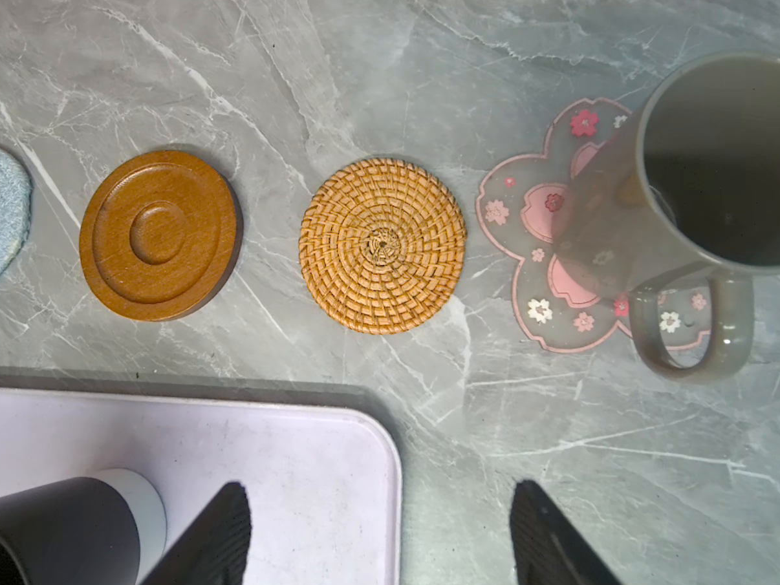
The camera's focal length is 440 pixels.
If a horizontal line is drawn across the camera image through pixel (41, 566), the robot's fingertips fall above it.
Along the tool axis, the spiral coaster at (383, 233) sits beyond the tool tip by 19.4 cm.
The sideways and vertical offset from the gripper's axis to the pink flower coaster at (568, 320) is 11.7 cm to the right and 6.4 cm down.
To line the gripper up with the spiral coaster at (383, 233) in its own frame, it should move 0.5 cm to the right and 2.7 cm down.
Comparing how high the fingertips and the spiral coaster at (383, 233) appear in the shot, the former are lower.
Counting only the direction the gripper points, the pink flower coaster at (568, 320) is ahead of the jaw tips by 15.6 cm.
